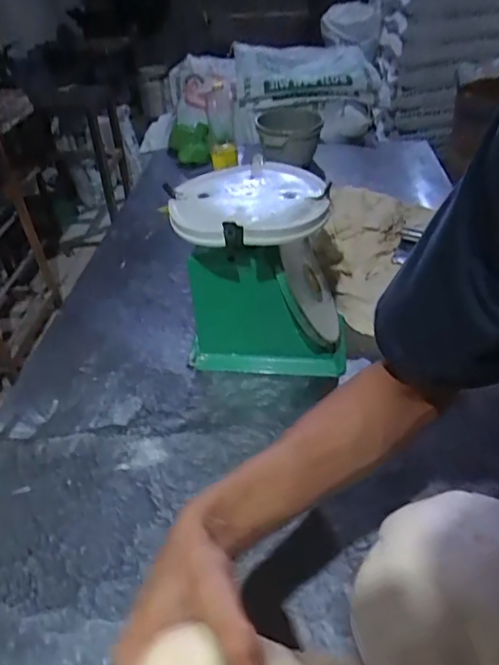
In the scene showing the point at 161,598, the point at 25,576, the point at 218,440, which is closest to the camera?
the point at 161,598

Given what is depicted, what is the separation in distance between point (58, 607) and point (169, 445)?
9.45 inches

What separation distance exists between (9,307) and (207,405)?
71.45 inches

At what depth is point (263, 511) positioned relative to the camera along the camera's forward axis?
1.203 feet

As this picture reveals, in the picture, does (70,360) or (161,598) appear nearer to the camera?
(161,598)

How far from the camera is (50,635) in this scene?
1.783 ft

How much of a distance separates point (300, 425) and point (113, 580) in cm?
34.2

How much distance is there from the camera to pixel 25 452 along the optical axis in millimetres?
736

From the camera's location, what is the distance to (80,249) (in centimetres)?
262.6

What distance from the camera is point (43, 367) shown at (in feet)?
2.795

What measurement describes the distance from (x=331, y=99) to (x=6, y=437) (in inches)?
56.60

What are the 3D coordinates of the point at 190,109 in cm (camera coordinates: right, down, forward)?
(-21.2, -80.1, 180.4)

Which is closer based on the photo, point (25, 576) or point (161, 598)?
point (161, 598)

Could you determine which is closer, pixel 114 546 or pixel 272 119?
pixel 114 546

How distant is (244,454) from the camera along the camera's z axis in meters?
0.713

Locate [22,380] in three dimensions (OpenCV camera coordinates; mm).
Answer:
(-377, 80, 833)

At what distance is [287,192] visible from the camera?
74.2cm

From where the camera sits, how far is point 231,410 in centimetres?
76.9

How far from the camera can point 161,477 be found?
2.276ft

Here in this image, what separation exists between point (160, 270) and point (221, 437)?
1.650 feet

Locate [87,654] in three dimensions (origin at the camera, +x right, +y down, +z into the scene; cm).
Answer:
(-17.0, 33.7, 52.7)

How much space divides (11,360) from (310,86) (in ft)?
4.997

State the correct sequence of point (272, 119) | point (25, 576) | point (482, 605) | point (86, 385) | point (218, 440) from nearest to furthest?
point (482, 605)
point (25, 576)
point (218, 440)
point (86, 385)
point (272, 119)
